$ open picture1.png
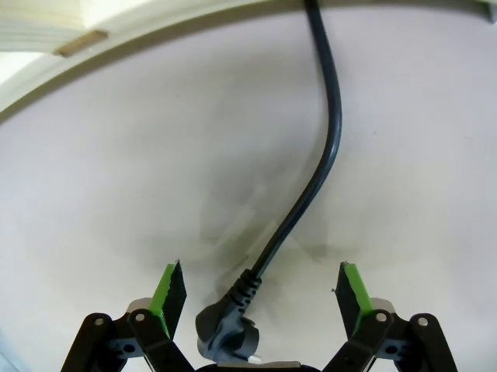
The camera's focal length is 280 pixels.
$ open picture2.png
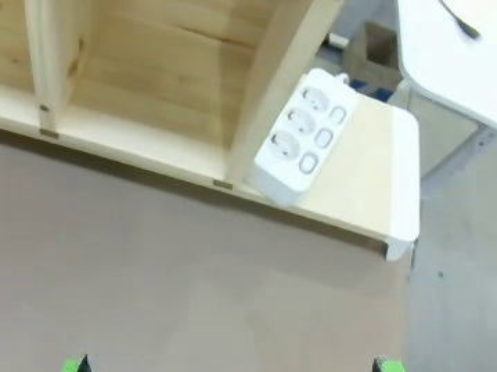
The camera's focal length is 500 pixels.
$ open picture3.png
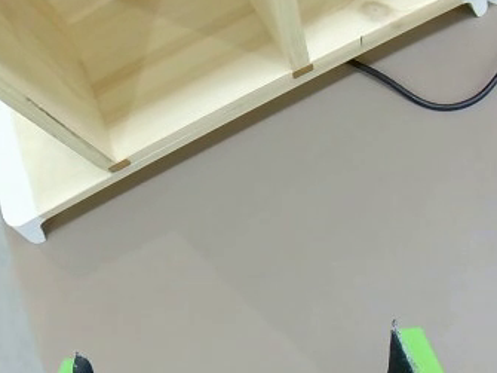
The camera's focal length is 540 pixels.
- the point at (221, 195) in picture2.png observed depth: 58cm.
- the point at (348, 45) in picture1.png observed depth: 12cm.
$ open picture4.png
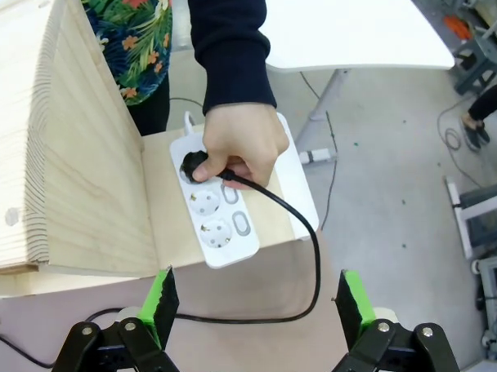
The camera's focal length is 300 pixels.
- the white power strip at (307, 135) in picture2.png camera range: 54cm.
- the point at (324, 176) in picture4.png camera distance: 147cm.
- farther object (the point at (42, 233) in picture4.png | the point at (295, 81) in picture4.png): The point at (295, 81) in picture4.png.
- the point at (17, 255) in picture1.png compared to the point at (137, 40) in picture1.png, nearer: The point at (137, 40) in picture1.png.
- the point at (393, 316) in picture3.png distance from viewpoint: 46cm.
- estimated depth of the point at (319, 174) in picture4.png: 147cm.
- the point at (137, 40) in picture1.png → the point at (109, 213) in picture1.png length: 11cm.
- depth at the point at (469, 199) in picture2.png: 195cm.
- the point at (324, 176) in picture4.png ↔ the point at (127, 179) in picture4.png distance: 128cm.
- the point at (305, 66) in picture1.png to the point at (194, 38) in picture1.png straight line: 6cm.
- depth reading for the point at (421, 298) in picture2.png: 166cm.
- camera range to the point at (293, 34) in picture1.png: 12cm.
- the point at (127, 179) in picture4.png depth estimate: 30cm.
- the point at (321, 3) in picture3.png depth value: 49cm.
